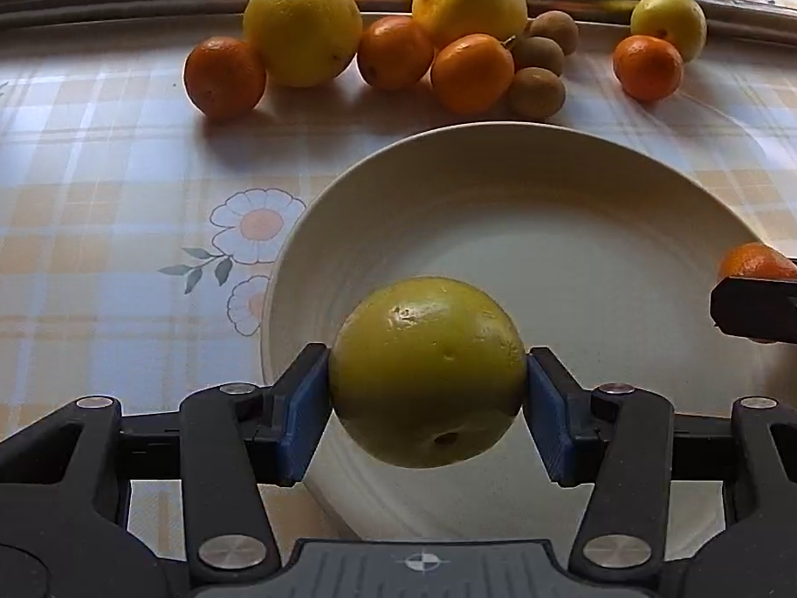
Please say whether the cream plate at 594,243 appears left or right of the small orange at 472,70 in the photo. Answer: right
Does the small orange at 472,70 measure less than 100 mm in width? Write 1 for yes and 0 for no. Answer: 1
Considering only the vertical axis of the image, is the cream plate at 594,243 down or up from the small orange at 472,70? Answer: down
